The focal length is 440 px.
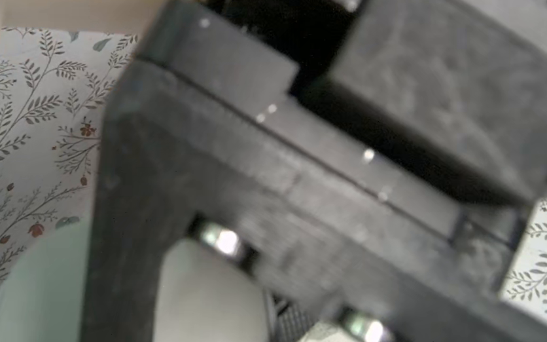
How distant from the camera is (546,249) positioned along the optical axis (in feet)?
1.305

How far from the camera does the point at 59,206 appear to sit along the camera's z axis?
0.342m

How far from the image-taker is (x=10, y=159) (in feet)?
1.162

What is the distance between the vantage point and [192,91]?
50mm

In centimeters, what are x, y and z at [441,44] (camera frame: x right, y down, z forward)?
(1.8, -1.4, 5.3)

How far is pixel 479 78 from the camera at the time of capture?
5.4 centimetres

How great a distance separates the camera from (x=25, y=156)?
358 mm

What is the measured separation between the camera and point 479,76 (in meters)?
0.054

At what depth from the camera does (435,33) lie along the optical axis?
0.052 m

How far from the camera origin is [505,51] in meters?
0.054
